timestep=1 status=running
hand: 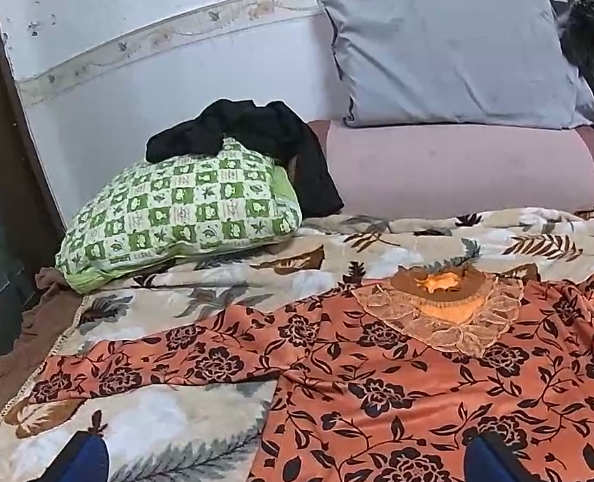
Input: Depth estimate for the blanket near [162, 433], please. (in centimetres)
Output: About 45.2 centimetres.
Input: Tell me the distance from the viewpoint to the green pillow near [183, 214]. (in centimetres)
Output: About 79.2 centimetres.
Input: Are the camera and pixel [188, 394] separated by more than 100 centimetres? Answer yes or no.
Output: No.
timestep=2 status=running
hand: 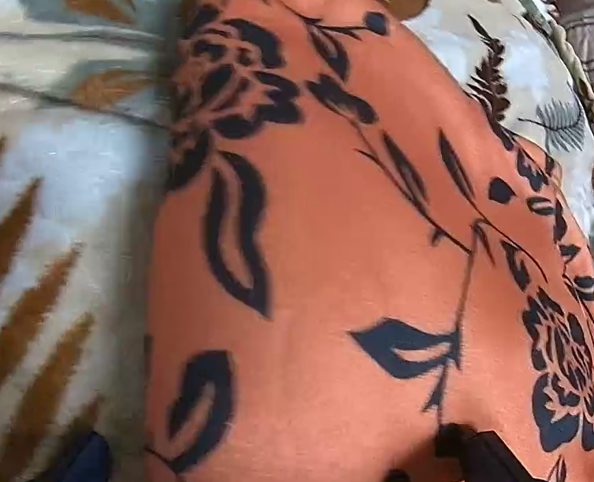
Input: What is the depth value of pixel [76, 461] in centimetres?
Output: About 8.1 centimetres.
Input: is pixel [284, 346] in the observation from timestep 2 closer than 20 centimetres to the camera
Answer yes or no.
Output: Yes.
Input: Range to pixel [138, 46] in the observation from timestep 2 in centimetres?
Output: About 14.6 centimetres.
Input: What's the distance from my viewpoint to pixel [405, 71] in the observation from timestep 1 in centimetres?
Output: About 91.3 centimetres.
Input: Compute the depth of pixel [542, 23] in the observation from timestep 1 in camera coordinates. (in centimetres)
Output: About 82.0 centimetres.
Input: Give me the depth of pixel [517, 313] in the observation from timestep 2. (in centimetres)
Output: About 12.4 centimetres.
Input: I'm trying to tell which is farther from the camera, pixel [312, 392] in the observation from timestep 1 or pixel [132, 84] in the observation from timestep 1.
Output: Pixel [132, 84] in the observation from timestep 1.
